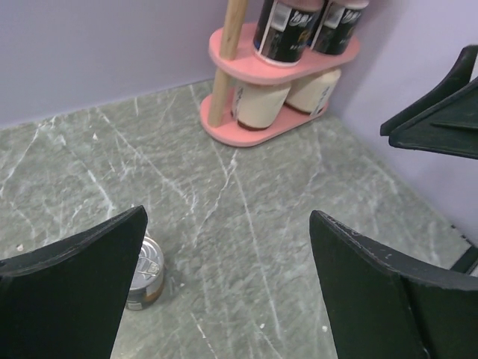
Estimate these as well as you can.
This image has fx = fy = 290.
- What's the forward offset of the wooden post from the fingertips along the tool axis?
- 0.419 metres
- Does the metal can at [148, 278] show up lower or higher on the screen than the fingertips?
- lower
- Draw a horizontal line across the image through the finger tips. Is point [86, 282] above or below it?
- below
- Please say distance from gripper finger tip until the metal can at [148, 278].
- 0.259 metres
